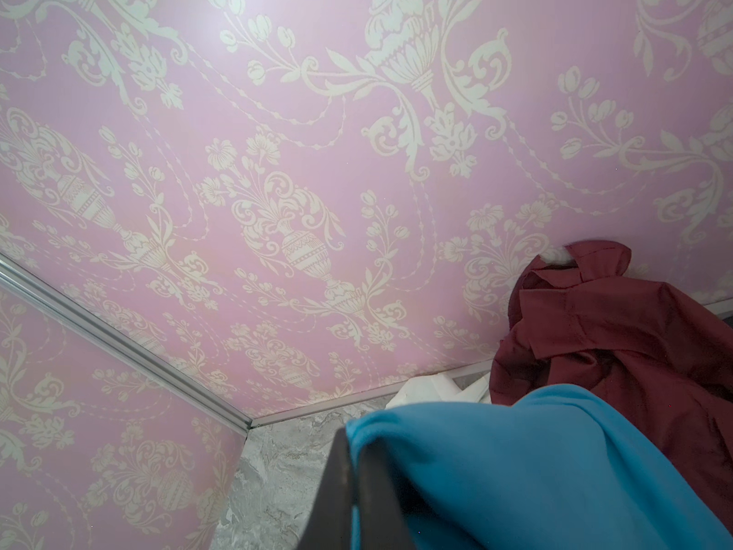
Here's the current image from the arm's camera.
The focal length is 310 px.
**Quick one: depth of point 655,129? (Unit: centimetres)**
Approx. 36.8 centimetres

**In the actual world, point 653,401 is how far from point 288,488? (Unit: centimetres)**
Approx. 70.3 centimetres

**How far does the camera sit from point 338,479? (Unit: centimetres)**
Approx. 7.2 centimetres

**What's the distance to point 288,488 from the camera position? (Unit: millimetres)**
Approx. 721 millimetres

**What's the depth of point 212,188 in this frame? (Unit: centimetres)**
Approx. 46.8 centimetres

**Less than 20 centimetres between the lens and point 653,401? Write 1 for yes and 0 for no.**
0

